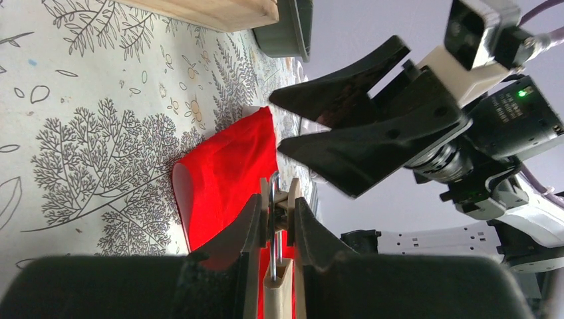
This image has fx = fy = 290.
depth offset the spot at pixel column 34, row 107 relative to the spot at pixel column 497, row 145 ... -6.0 inches
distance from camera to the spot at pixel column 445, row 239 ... 19.6 inches
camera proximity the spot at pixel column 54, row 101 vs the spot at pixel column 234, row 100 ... the spot at pixel column 54, row 101
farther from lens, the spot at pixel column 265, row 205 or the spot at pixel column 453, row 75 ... the spot at pixel column 453, row 75
